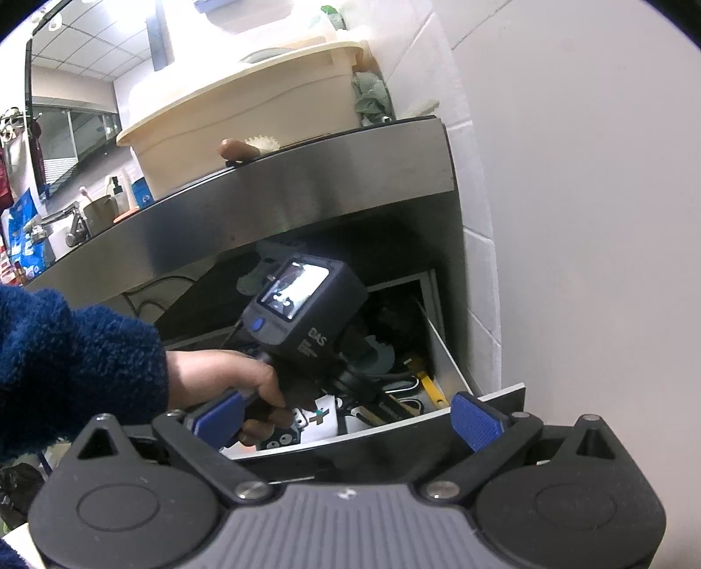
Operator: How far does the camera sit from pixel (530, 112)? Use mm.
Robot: ~129 mm
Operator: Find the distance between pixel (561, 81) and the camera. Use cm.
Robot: ~9.2 cm
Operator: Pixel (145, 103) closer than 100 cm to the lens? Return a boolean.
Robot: true
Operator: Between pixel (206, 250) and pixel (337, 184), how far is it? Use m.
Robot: ~0.142 m
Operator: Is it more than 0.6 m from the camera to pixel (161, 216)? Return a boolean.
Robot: false
